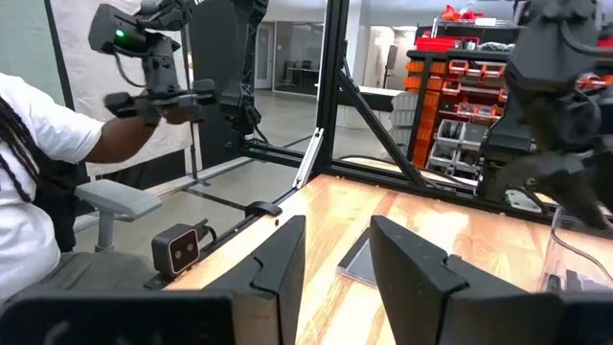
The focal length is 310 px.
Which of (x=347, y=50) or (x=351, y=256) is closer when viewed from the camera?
(x=351, y=256)

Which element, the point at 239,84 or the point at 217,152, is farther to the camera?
the point at 217,152

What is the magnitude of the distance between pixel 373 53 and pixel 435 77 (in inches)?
85.67

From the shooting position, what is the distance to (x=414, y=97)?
220.9cm

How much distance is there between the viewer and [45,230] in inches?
26.62

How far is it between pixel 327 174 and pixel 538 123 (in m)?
0.455

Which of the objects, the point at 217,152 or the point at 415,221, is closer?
the point at 415,221

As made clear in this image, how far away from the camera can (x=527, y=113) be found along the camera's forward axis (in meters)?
0.328

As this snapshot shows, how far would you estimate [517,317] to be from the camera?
0.041m

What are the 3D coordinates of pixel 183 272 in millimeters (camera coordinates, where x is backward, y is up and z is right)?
(-381, -123, -154)

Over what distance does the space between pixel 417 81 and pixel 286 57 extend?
2665 mm

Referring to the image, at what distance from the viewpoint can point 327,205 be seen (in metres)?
0.578

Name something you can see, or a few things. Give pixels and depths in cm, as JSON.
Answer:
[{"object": "seated person", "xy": [15, 222], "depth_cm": 60.7}]

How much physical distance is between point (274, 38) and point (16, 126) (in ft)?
13.609

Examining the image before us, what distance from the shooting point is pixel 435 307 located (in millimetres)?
62

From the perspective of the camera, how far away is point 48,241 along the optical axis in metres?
0.677

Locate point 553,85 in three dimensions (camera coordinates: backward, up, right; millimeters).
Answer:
(-281, 80, 225)

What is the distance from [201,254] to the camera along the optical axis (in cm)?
41.4
